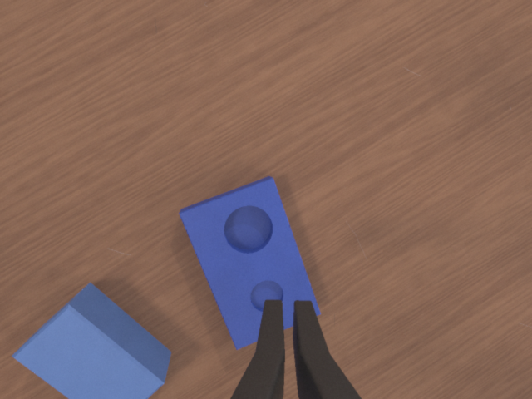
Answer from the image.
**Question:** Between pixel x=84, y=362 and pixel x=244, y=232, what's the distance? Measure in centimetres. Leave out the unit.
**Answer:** 10

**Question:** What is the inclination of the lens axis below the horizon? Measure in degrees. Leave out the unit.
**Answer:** 78

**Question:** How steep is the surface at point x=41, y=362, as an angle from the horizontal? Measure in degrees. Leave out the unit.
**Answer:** 0

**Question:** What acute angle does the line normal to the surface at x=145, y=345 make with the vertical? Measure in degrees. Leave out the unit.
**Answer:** 90

